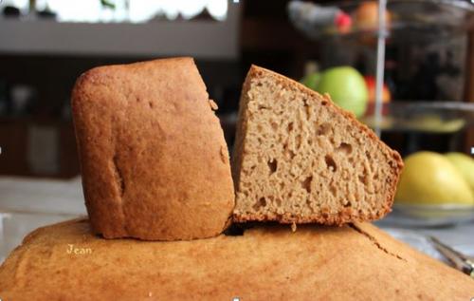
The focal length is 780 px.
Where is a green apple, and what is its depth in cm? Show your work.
Location: (345, 88)
Edge pixels: (324, 71), (366, 106)
Span in pixels = √((366 - 324)² + (106 - 71)²) = 55 px
Real span ≈ 7.3 cm
Depth = focal length × real span / span in pixels = 780 × 7.3 / 55 = 103.5 cm
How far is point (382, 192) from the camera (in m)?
0.606
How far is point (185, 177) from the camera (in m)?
0.581
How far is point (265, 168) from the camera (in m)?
0.600
